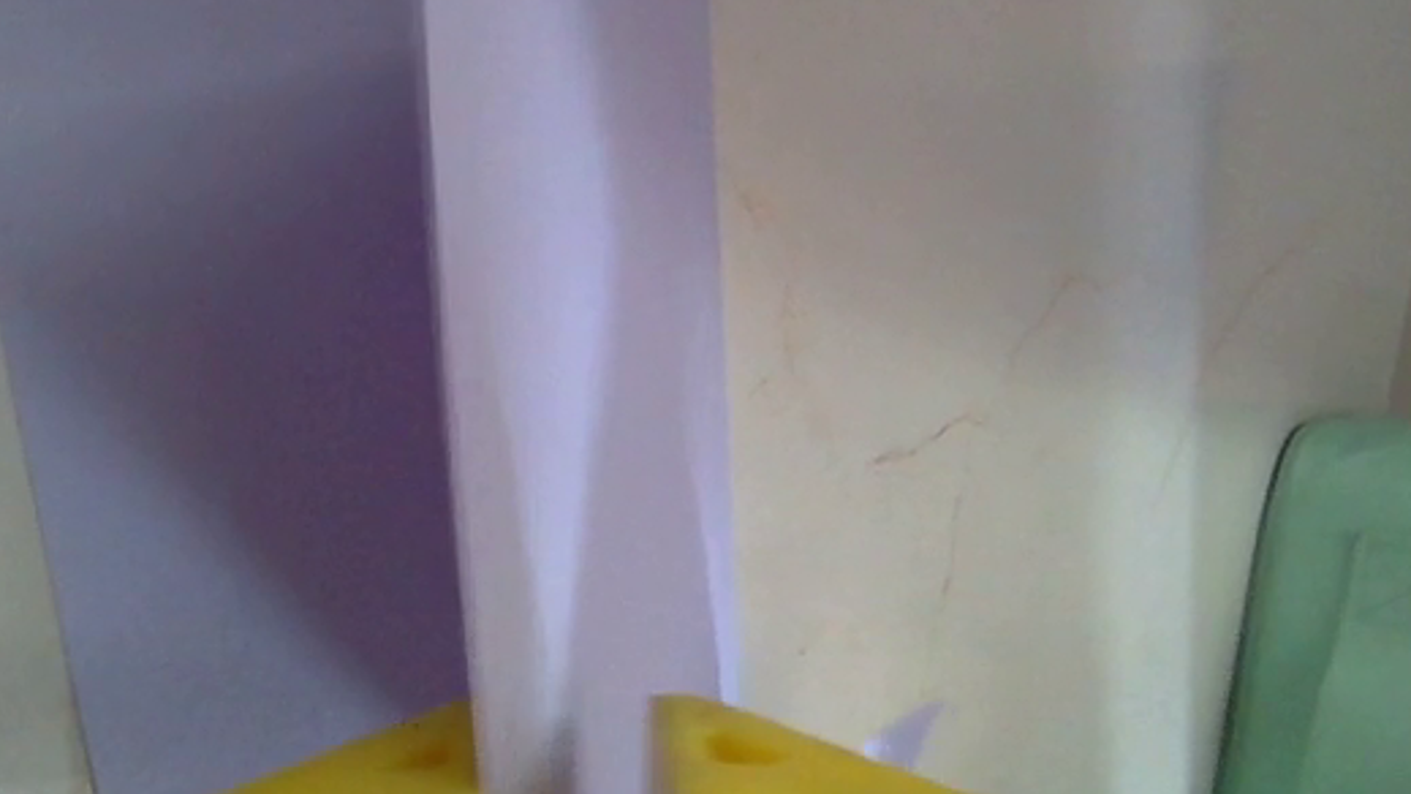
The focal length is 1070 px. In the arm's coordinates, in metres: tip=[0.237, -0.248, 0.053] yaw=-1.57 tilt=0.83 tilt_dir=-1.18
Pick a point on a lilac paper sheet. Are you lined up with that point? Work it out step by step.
Lilac paper sheet: at (194, 134)
Where the gripper would land, going straight down: (556, 738)
Gap right in the picture ~ -0.013 m
Gap up in the picture ~ 0.055 m
Picture right, in the arm's axes = (cos(yaw), sin(yaw)) = (cos(-1.57), sin(-1.57)) = (0.001, -1.000)
Picture up, in the arm's axes = (-sin(yaw), cos(yaw)) = (1.000, 0.001)
Move = gap right * picture right + gap up * picture up = -0.013 * (0.001, -1.000) + 0.055 * (1.000, 0.001) = (0.055, 0.013) m
Goal = tip + move = (0.237, -0.248) + (0.055, 0.013) = (0.292, -0.235) m
Distance to move = sqrt(0.055**2 + 0.013**2) = 0.057 m
Lined up (within 0.02 m)? 0.057 >= 0.02, so no
